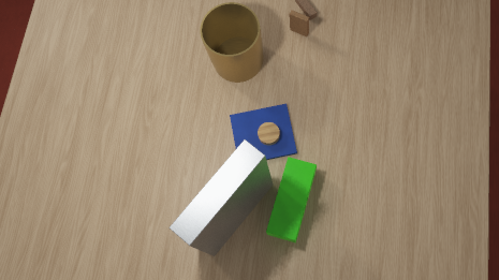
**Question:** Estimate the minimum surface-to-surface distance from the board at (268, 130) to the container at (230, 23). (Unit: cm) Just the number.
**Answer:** 6.8

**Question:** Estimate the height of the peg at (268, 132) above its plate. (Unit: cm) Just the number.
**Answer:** 1.7

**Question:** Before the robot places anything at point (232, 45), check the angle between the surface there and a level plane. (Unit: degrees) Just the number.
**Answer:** 1

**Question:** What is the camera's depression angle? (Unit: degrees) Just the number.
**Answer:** 74

